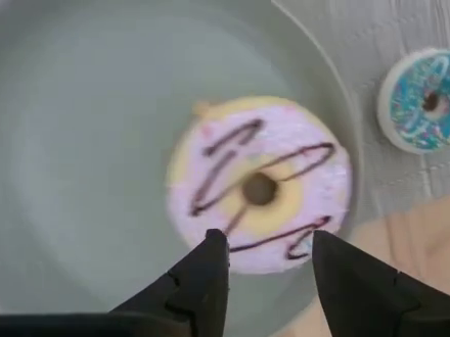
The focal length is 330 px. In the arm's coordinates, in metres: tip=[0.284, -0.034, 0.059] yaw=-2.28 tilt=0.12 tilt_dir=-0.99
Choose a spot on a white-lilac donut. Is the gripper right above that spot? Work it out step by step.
White-lilac donut: pixel (259, 189)
Spot straight below the gripper: (261, 209)
Error right in the picture ≈ -0.001 m
Error up in the picture ≈ 0.007 m
Picture right, in the arm's axes = (cos(yaw), sin(yaw)) = (cos(-2.28), sin(-2.28)) = (-0.651, -0.759)
Picture up, in the arm's axes = (-sin(yaw), cos(yaw)) = (0.759, -0.651)
Move = error right × picture right + error up × picture up = -0.001 × (-0.651, -0.759) + 0.007 × (0.759, -0.651) = (0.006, -0.004) m
New position = tip + move = (0.284, -0.034) + (0.006, -0.004) = (0.290, -0.038) m
Distance to move = √(0.006² + (-0.004)²) = 0.007 m
Lined up (within 0.02 m)? 0.007 < 0.02, so yes
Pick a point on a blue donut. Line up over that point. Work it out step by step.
Blue donut: pixel (431, 99)
Spot straight below the gripper: (261, 209)
Error right in the picture ≈ 0.082 m
Error up in the picture ≈ 0.046 m
Picture right, in the arm's axes = (cos(yaw), sin(yaw)) = (cos(-2.28), sin(-2.28)) = (-0.651, -0.759)
Picture up, in the arm's axes = (-sin(yaw), cos(yaw)) = (0.759, -0.651)
Move = error right × picture right + error up × picture up = 0.082 × (-0.651, -0.759) + 0.046 × (0.759, -0.651) = (-0.018, -0.092) m
New position = tip + move = (0.284, -0.034) + (-0.018, -0.092) = (0.266, -0.126) m
Distance to move = √((-0.018)² + (-0.092)²) = 0.094 m
Lined up before the move (within 0.02 m)? 0.094 ≥ 0.02, so no
